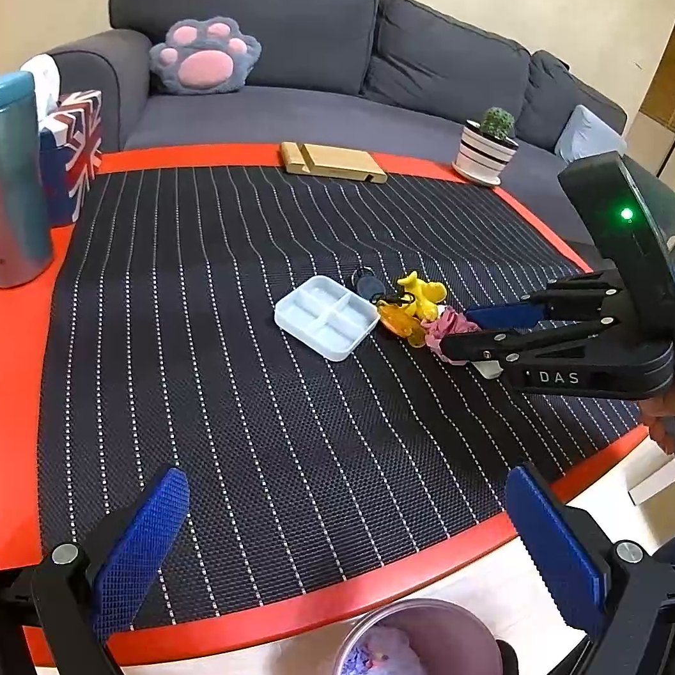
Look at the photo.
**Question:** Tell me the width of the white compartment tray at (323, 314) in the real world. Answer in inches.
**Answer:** I'd say 2.3 in.

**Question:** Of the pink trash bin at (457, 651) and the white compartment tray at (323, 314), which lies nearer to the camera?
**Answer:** The white compartment tray is nearer.

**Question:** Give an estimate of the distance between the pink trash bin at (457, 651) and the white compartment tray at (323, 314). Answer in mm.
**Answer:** Close to 487 mm.

